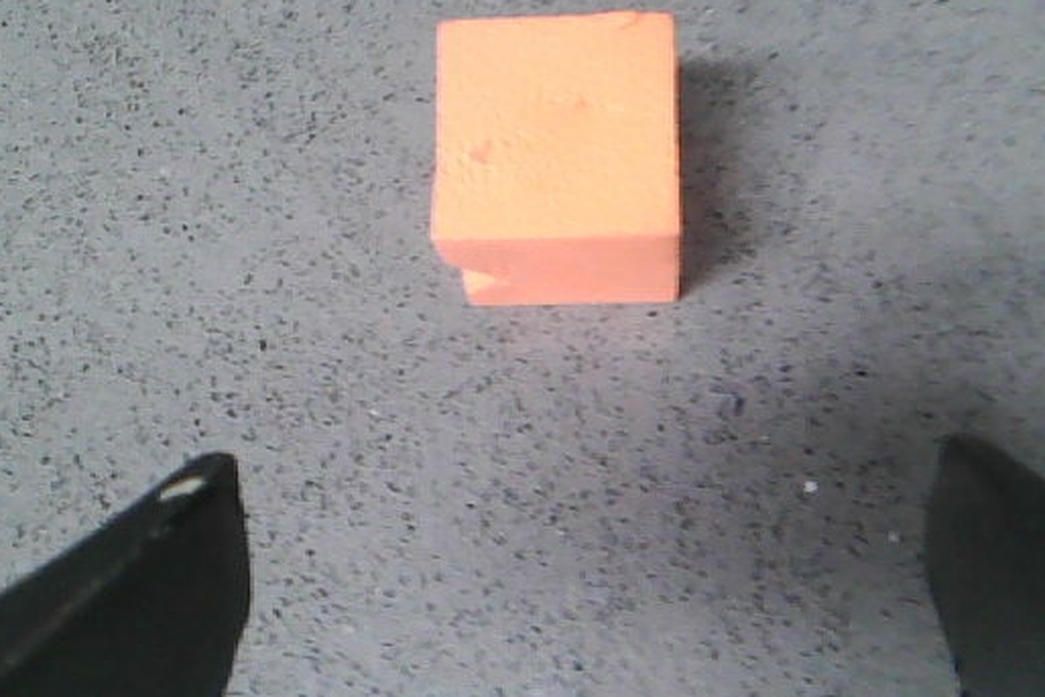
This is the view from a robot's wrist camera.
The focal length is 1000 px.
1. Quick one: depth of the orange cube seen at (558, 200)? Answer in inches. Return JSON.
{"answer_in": 9.3}
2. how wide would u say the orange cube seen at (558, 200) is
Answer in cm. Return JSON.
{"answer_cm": 5.8}
